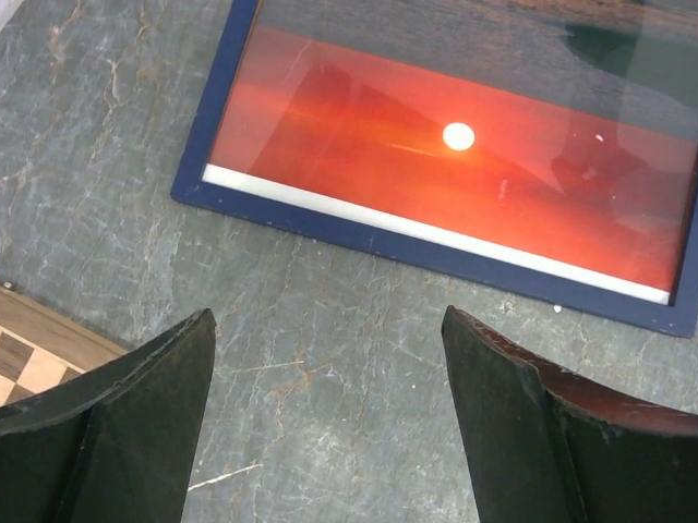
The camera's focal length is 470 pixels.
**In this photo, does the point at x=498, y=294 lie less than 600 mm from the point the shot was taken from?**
Yes

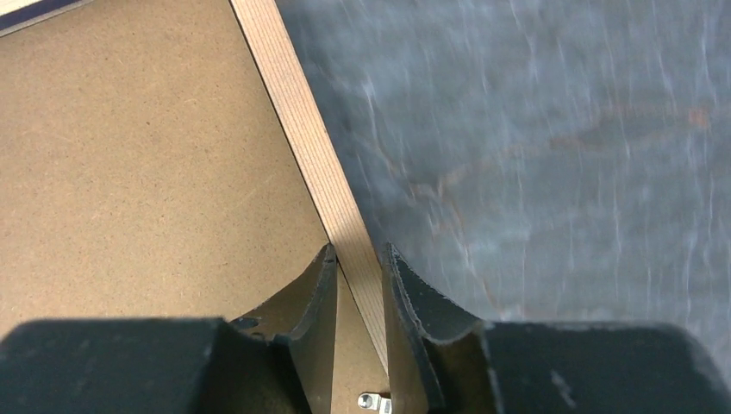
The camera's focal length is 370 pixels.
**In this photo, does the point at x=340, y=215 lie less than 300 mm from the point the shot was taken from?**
Yes

